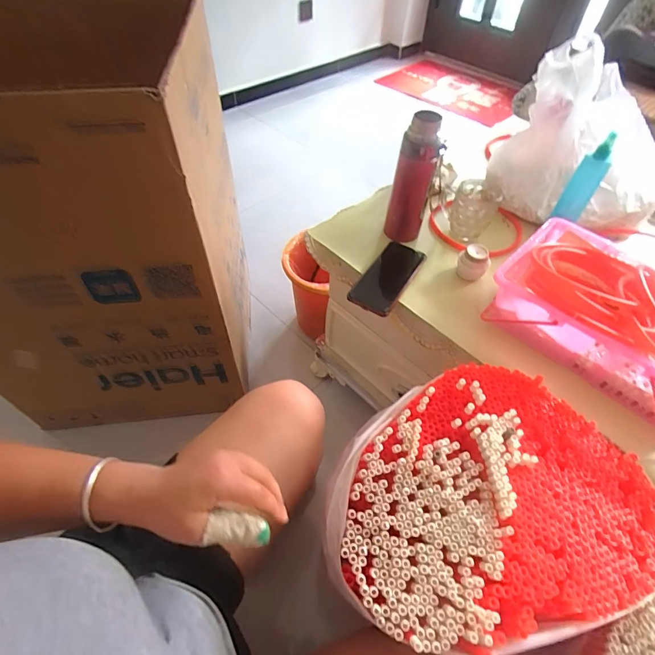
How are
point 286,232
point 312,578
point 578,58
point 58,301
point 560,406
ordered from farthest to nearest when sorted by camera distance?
point 286,232 → point 312,578 → point 578,58 → point 58,301 → point 560,406

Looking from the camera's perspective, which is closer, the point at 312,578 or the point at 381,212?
the point at 381,212

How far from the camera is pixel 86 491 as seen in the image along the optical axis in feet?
1.208

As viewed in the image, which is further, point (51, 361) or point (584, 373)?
point (51, 361)

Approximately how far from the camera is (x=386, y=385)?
0.882m

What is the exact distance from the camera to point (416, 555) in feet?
1.302

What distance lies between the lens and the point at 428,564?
0.392 meters

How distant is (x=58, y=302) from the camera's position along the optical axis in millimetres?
679

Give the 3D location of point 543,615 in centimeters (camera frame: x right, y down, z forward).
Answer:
(21.4, 28.5, 39.5)

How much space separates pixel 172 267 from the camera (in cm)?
65.4

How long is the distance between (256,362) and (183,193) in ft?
2.320

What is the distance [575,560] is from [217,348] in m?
0.678

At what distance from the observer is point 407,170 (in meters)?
0.638

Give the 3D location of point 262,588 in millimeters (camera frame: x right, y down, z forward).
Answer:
(-142, 569, 868)

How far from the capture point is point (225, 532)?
1.132 feet

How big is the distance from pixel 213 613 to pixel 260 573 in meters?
0.514

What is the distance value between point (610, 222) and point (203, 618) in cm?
89.7

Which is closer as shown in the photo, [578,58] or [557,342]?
[557,342]

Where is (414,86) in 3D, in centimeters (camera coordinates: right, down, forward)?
(51.7, -142.7, 235.6)

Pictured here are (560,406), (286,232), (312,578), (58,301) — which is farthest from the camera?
(286,232)

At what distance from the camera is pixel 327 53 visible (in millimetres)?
2267

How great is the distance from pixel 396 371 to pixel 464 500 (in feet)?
1.393

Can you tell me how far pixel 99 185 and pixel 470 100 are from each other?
238.4 cm
